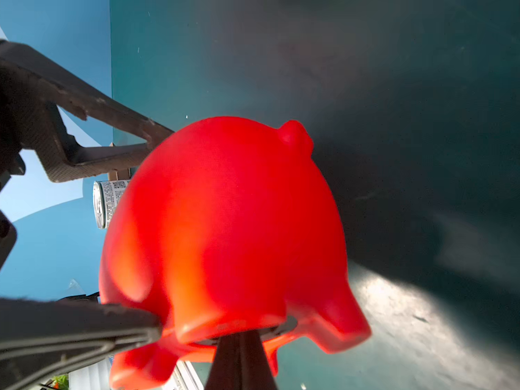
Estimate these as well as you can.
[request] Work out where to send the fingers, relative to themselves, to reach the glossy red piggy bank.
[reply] left: 0.3 centimetres / up: 4.5 centimetres / back: 1.0 centimetres
